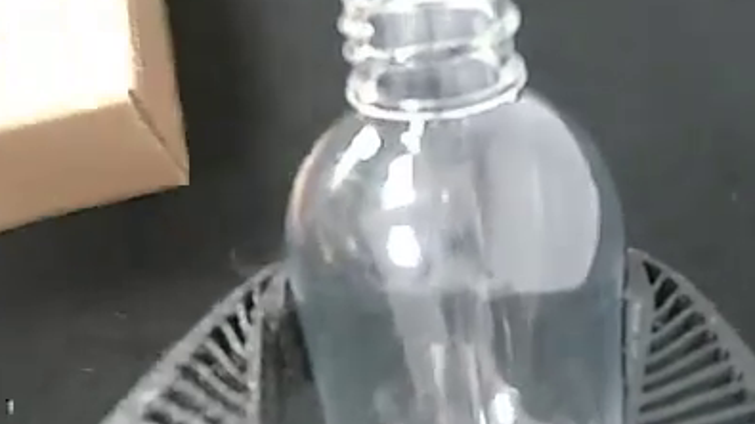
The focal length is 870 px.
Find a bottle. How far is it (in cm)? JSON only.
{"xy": [457, 247], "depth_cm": 10.6}
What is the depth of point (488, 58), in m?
0.104
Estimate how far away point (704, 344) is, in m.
0.108
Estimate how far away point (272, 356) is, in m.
0.115
